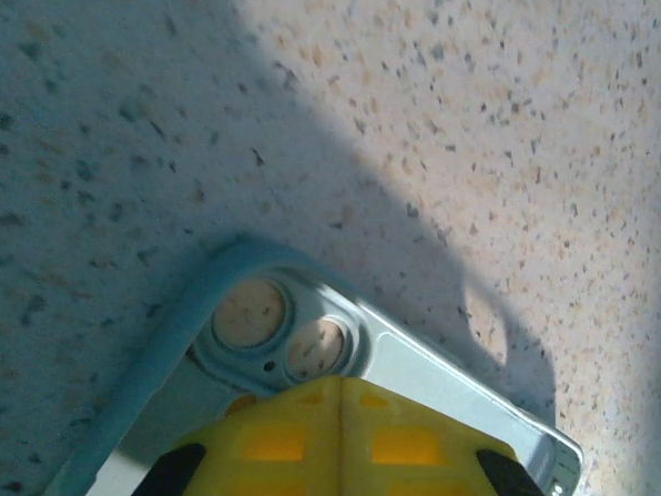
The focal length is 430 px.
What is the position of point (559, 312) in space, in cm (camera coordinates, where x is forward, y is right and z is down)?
(13.7, 7.3, 2.1)

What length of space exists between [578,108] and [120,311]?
0.128 meters

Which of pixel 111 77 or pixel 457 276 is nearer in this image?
pixel 111 77

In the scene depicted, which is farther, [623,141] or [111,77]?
[623,141]

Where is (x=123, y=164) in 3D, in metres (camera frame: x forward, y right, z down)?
(0.068, -0.033, -0.013)

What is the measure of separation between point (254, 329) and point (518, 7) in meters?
0.097

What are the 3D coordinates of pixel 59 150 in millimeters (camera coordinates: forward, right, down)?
(63, -40, -14)

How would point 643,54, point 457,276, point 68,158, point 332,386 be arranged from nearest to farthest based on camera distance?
point 68,158, point 332,386, point 457,276, point 643,54

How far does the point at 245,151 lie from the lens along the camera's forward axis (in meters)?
0.077

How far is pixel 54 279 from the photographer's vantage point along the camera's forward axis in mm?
66

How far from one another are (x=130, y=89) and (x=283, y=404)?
5.8 centimetres

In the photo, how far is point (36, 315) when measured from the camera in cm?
6.6

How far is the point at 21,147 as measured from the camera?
0.199 ft

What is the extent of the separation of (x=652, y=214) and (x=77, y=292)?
0.181m

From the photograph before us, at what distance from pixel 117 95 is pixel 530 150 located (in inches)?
3.92

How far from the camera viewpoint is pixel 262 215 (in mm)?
81

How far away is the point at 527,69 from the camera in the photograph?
0.108 metres

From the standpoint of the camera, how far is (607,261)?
0.146m

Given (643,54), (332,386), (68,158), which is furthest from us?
(643,54)

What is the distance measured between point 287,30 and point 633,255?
5.78 inches

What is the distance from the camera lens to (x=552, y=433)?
135 millimetres

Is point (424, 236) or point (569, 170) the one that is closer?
point (424, 236)

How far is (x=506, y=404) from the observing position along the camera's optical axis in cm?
12.3
